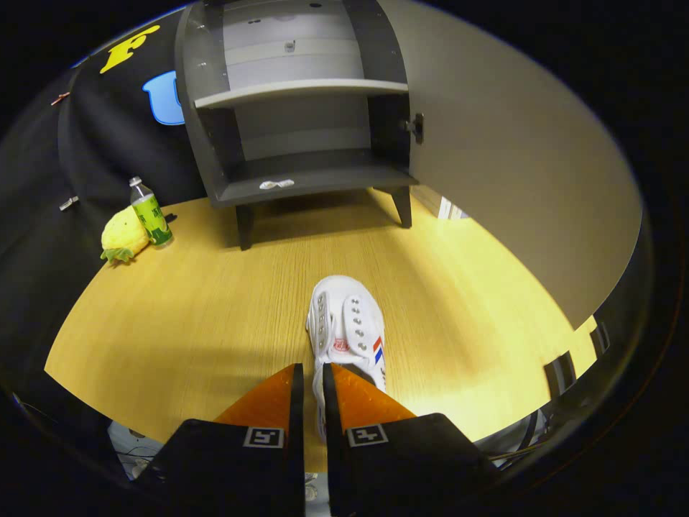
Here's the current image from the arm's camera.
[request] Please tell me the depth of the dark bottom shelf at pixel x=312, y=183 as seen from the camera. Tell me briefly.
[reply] Looks like 14.0 in.
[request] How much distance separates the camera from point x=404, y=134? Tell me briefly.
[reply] Estimated at 14.3 in.
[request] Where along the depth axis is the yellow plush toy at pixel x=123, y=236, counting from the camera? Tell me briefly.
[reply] About 14.1 in from the camera.
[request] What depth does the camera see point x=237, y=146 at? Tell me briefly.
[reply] Depth: 17.9 in.
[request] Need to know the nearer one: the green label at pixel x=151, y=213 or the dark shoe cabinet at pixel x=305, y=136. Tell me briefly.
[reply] Looks like the green label.
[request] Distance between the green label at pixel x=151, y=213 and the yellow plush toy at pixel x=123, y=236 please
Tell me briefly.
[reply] Looks like 4.2 in.
